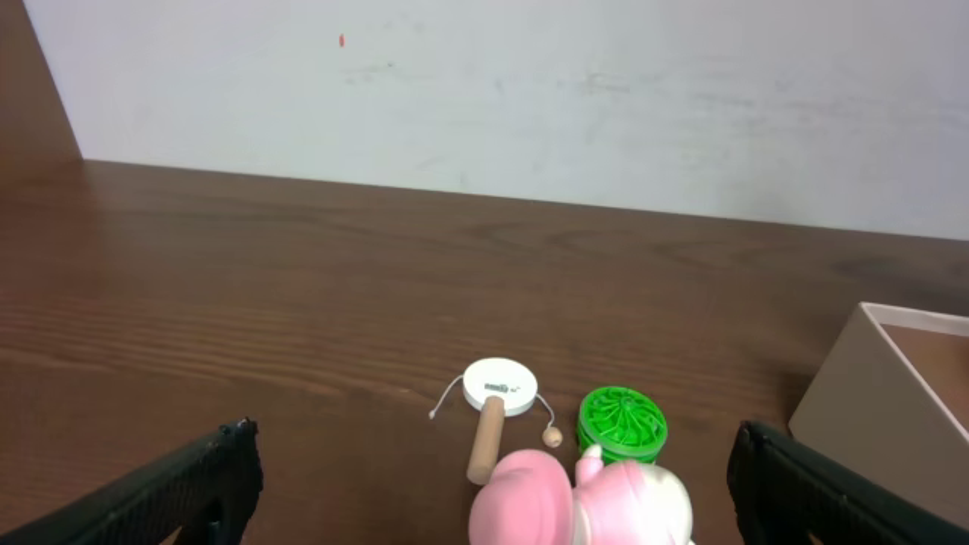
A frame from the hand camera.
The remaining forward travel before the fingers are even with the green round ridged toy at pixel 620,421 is 15.1 centimetres.
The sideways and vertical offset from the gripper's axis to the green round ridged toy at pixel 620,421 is 7.8 centimetres right and 13.4 centimetres down.
